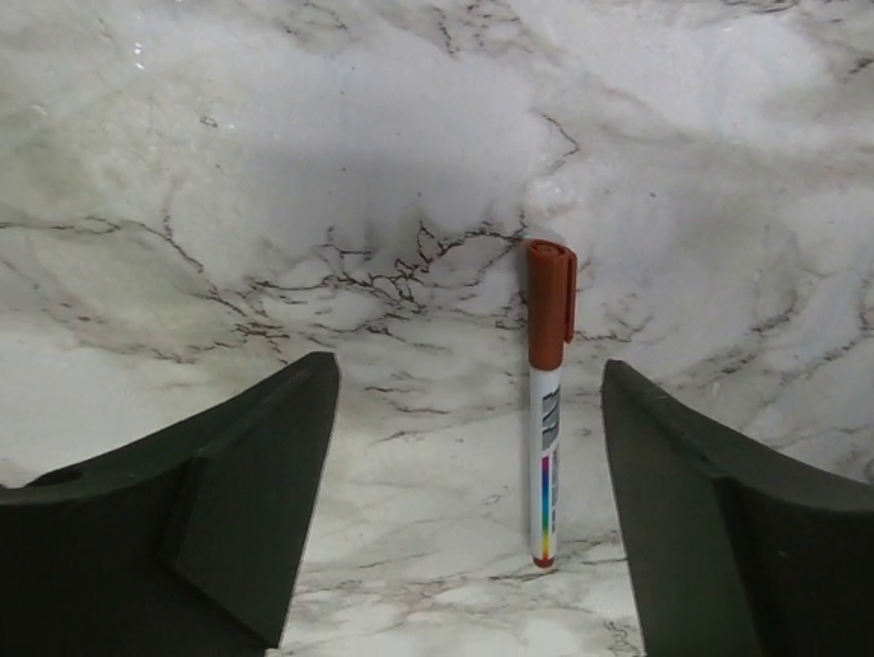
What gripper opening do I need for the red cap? approx. 1.4 cm
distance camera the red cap approx. 17.0 cm
